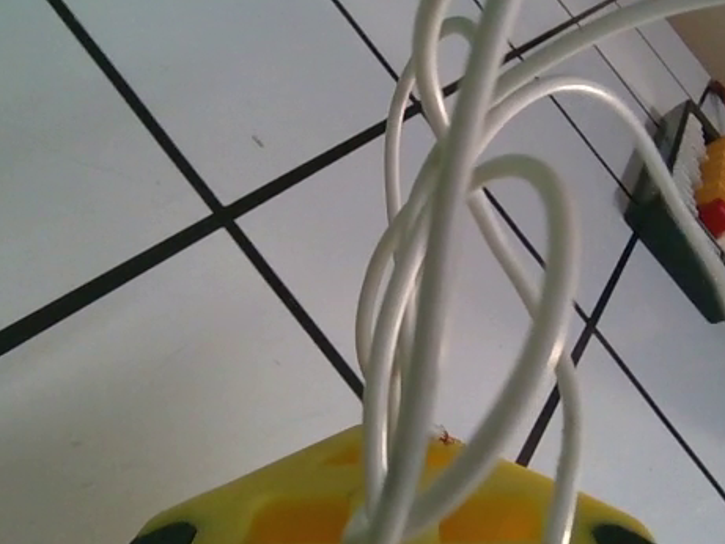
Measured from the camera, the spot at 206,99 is 162 mm away.
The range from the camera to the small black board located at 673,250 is 276 mm.
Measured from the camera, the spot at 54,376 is 113 mm away.
